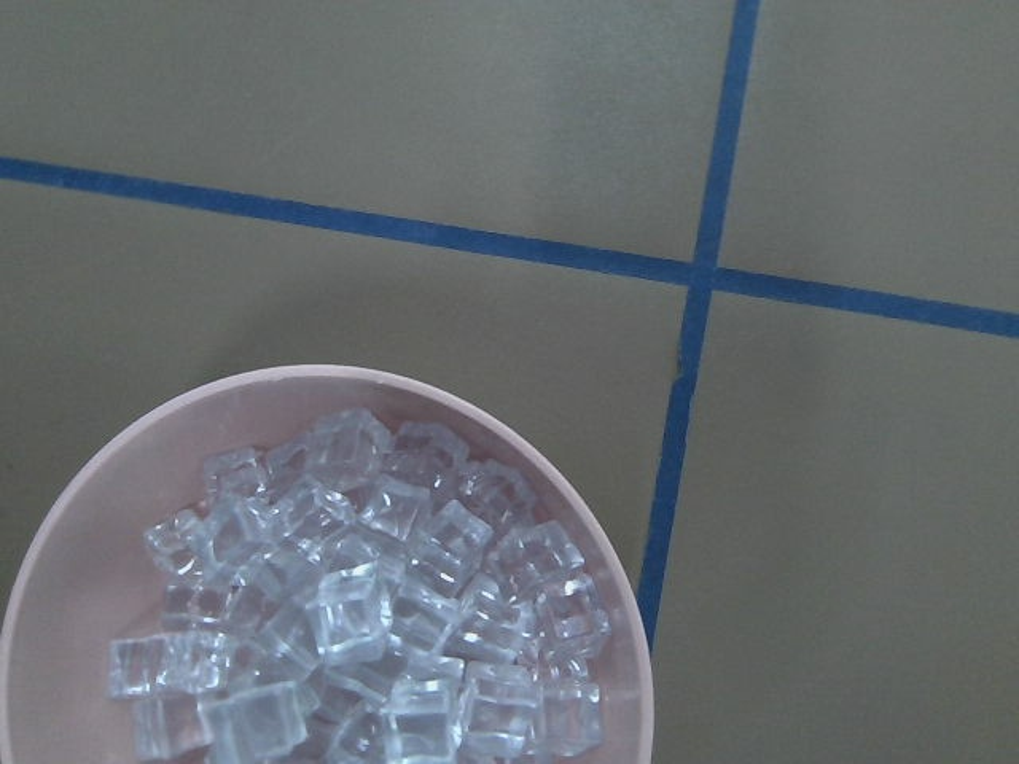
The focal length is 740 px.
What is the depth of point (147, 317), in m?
0.330
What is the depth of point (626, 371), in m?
0.315
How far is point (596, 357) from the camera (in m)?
0.316
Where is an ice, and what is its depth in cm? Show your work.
Location: (451, 540)
Opposite edges: (422, 580), (474, 516)
Size in pixels = sqrt((474 - 422)**2 + (580 - 516)**2) = 82 px
Physical size ~ 2.9 cm
Distance from the camera = focal length * physical size / size in pixels = 740 * 2.9 / 82 = 26.2 cm
